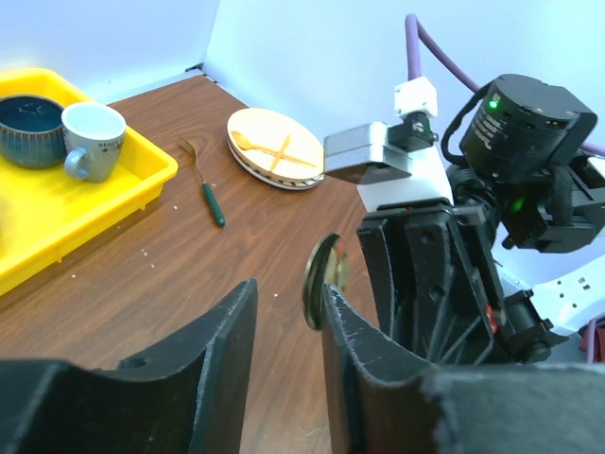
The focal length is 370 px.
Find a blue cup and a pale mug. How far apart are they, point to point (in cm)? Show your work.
Blue cup: at (32, 144), depth ≈ 43.8 cm
Pale mug: at (93, 127), depth ≈ 45.7 cm
Gap across the image ≈ 6.7 cm
Depth gap = 45.7 − 43.8 = 1.9 cm
Straight-line distance = √(gap across the image² + depth gap²) = √(6.7² + 1.9²) = 7.0 cm
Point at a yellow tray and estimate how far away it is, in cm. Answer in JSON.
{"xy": [51, 212], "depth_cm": 44.4}
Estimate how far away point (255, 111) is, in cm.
74.0
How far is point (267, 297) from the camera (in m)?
0.51
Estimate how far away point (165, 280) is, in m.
0.46
